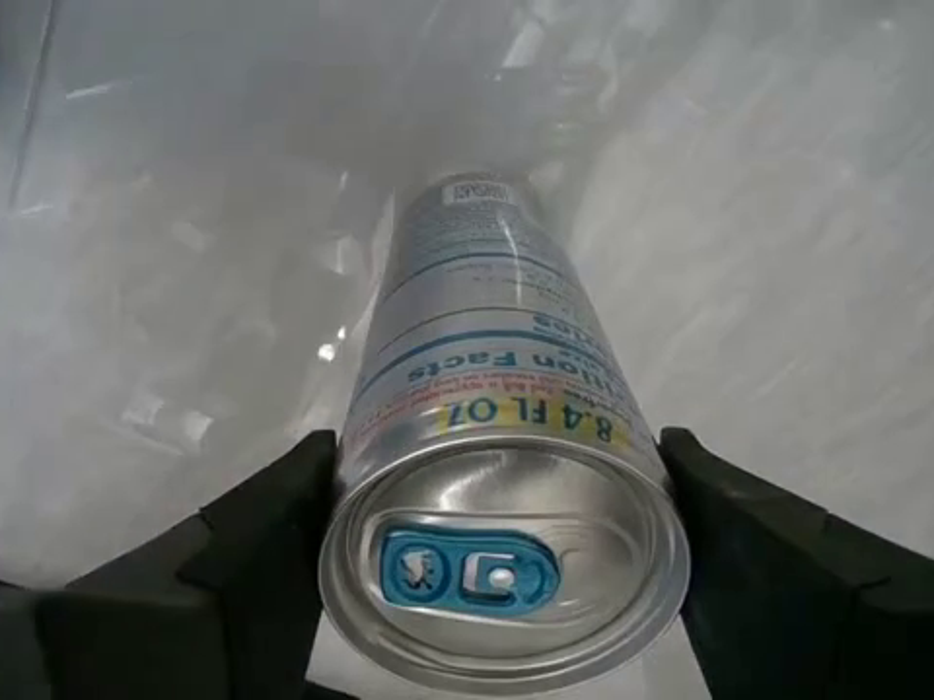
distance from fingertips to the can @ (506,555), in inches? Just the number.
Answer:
1.0
